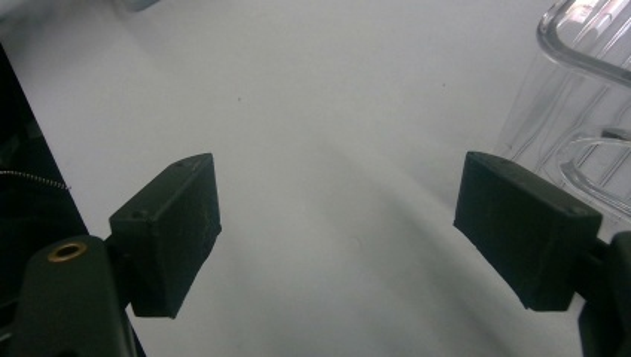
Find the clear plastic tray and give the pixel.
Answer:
(587, 95)

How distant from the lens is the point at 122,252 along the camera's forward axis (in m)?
0.068

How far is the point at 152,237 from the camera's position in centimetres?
6.6

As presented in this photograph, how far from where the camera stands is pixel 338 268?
0.441ft

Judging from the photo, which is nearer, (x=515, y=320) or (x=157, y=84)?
(x=515, y=320)

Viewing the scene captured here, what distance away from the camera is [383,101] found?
0.161 meters

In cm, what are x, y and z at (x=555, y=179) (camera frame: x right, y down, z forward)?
(9.2, 0.0, 12.2)

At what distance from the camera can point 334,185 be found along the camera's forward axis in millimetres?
150

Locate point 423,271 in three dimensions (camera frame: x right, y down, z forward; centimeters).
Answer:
(4.2, 3.6, 12.5)

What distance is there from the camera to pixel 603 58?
13.7 cm

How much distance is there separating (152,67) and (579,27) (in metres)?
0.248

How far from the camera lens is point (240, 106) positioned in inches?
7.36

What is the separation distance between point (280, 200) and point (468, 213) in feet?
0.278

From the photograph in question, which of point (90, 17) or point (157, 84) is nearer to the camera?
point (157, 84)

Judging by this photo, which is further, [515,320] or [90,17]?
[90,17]

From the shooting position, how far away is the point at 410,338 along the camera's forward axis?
4.61 inches

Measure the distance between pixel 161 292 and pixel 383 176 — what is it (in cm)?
10.2

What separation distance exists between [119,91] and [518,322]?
261 mm
